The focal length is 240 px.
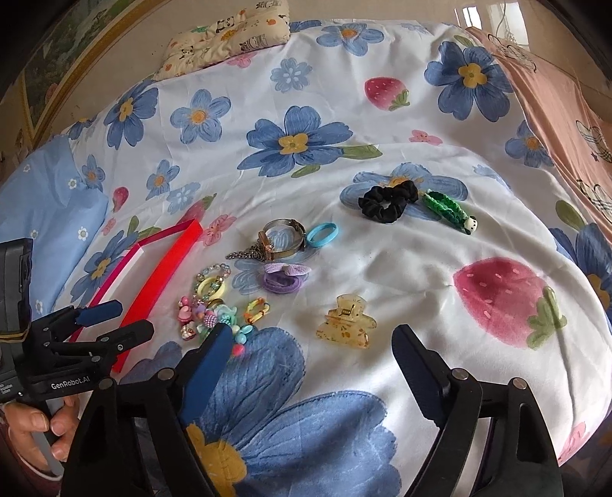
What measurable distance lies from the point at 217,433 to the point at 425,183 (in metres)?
0.38

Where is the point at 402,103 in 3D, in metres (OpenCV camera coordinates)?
(0.239, -0.411, 0.472)

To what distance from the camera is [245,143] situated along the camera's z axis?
56.7 centimetres

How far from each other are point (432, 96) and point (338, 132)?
28.3 cm

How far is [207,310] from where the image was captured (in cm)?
21.2

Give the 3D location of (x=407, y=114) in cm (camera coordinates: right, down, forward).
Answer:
(24.7, -37.7, 47.9)

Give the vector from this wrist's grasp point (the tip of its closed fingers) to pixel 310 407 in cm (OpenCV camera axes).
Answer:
(-0.1, 6.0, 0.5)

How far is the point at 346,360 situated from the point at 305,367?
0.105 feet

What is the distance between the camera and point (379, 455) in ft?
0.35

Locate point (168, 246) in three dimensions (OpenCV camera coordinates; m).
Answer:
(-0.278, -0.030, 0.402)

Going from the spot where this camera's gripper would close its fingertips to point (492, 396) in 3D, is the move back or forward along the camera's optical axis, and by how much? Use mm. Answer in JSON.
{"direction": "back", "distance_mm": 76}

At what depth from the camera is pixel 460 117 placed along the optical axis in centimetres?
41.6

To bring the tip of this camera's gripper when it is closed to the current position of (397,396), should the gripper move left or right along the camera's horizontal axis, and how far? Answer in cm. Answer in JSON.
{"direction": "right", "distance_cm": 5.7}

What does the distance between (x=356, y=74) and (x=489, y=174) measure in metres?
0.41

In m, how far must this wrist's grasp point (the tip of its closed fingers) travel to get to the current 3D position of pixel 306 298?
0.09

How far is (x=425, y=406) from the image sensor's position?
68 millimetres

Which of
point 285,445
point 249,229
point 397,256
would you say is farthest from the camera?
point 249,229

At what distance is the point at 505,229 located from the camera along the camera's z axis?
20.0 cm

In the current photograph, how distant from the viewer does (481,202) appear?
250 mm

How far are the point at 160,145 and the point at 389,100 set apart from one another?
2.201ft

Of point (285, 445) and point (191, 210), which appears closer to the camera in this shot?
point (285, 445)

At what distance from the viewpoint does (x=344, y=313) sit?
17.1 centimetres

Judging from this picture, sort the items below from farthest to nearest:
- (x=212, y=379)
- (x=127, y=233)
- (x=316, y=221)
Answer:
(x=127, y=233)
(x=316, y=221)
(x=212, y=379)

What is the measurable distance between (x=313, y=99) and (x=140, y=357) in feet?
2.14

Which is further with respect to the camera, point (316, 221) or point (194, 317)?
point (316, 221)

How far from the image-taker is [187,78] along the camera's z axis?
0.45 meters
